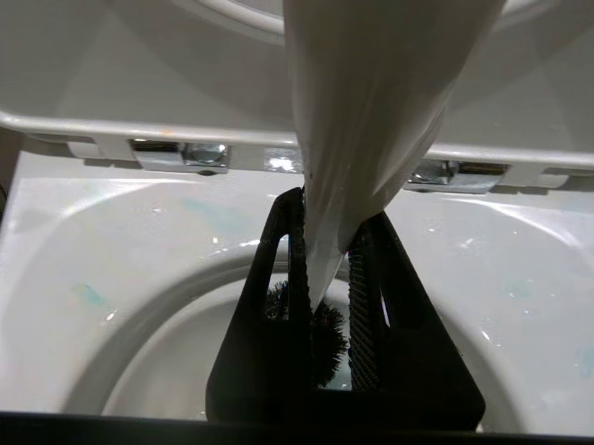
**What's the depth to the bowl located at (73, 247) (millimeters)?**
244

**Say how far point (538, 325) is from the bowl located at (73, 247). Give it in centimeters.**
28.8

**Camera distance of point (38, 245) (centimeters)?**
24.4

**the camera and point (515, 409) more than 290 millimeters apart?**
No.

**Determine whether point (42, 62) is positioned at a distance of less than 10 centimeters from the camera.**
No.

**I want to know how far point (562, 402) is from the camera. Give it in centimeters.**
22.9

